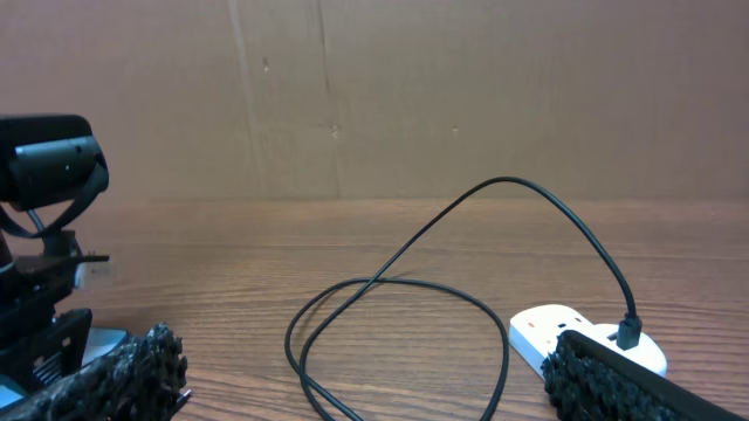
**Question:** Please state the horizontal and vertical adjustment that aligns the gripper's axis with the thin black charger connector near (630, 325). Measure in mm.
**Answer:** It's 160 mm to the right and 92 mm down in the gripper's frame.

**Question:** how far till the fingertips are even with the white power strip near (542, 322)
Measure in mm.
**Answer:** It's 176 mm.

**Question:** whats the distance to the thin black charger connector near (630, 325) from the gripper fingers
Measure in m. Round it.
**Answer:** It measures 0.22 m.

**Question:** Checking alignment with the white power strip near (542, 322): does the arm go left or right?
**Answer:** Right, no doubt.

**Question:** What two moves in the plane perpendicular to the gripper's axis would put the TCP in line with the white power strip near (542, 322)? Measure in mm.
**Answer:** To center the white power strip near (542, 322) on the tool axis, the gripper moves 141 mm to the right and 144 mm down.

